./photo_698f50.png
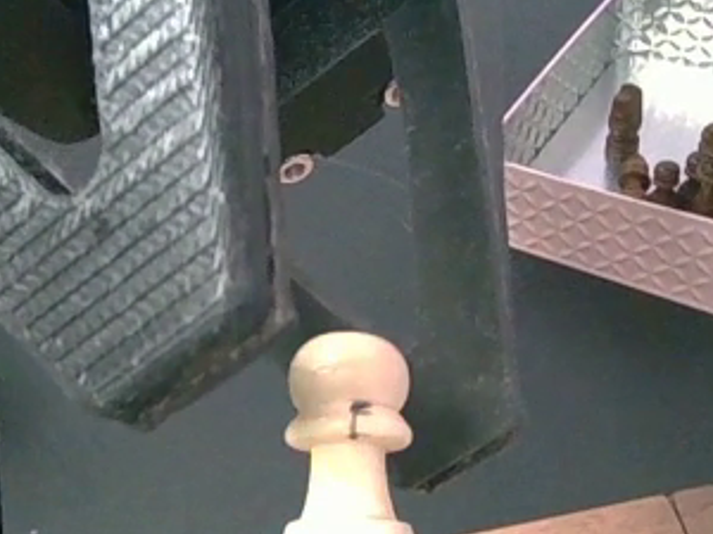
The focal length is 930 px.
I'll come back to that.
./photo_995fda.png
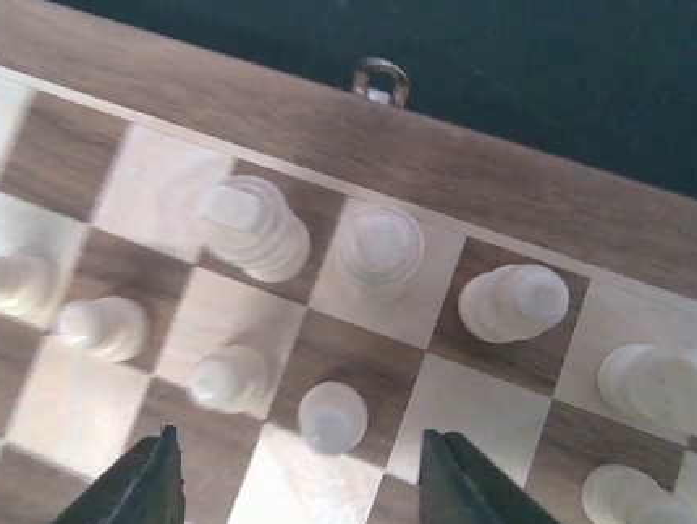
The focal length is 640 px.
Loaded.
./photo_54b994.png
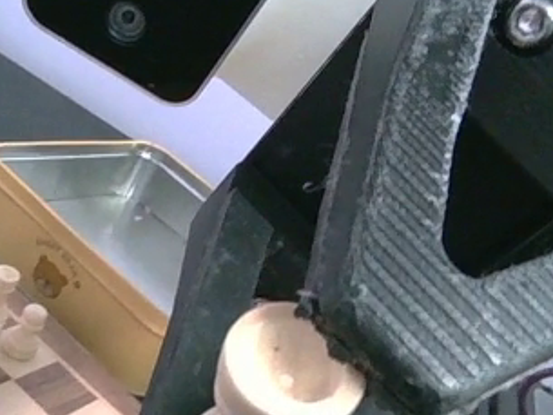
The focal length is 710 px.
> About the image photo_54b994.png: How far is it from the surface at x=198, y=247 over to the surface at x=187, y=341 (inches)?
1.2 in
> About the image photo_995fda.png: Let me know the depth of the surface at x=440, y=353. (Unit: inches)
6.1 in
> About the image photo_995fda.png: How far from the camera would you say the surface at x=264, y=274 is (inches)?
5.8 in
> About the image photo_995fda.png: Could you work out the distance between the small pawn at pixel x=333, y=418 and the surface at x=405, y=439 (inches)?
1.3 in
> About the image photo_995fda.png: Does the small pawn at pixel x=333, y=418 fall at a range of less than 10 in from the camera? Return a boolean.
true
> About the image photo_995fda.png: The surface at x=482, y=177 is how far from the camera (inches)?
6.3 in
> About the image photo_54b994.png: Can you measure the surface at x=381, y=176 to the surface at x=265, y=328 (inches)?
0.8 in
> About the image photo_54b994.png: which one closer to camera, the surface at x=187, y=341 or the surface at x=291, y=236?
the surface at x=187, y=341
